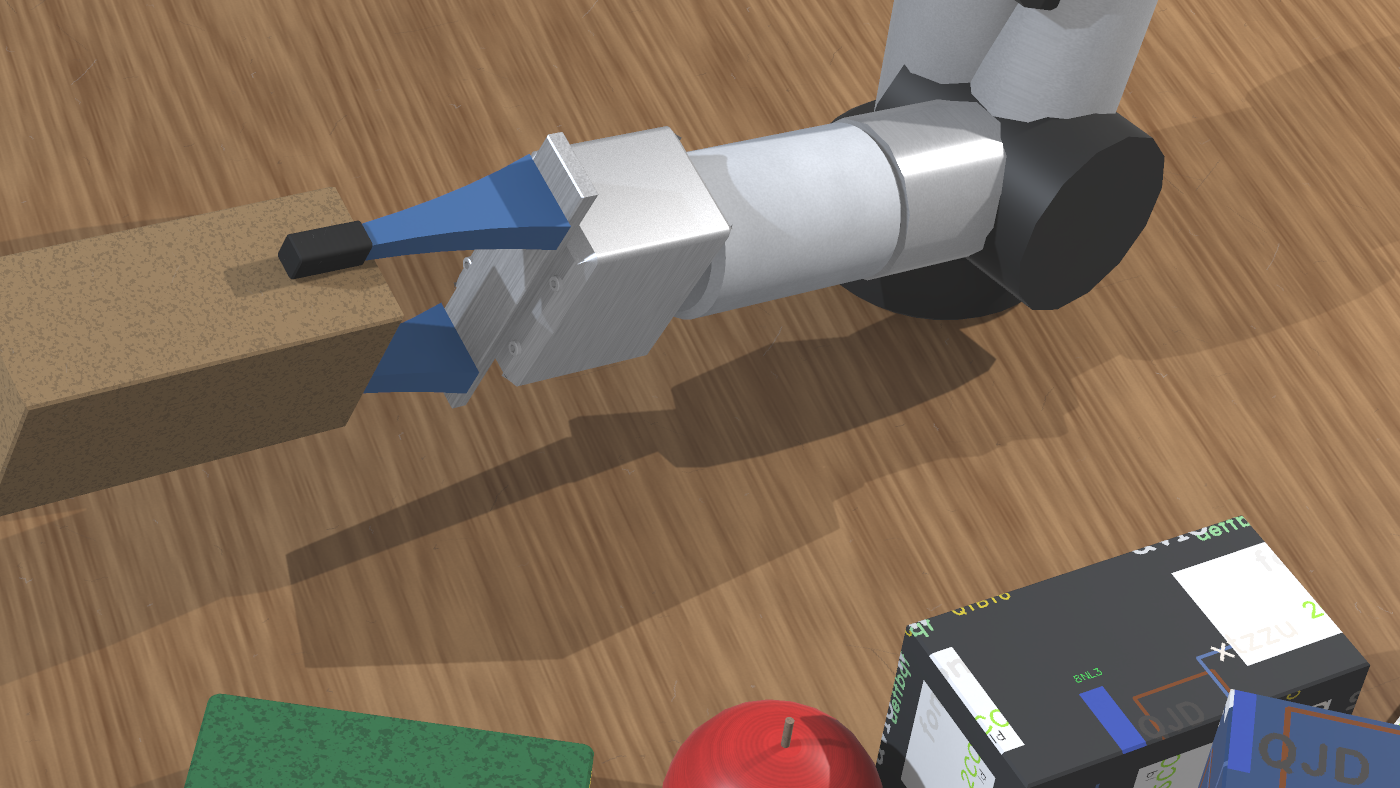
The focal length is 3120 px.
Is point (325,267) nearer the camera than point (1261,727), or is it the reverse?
point (1261,727)
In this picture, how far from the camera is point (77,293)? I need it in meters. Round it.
around 0.83m
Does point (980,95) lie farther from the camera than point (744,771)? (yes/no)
yes
